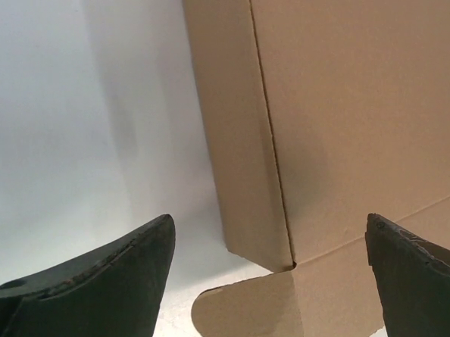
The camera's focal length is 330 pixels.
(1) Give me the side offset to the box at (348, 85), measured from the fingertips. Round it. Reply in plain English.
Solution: Taken left-right from the claw, the box is located 4 centimeters right.
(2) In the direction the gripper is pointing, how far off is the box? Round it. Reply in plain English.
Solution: The forward distance from the fingertips along the gripper's axis to the box is 7 centimeters.
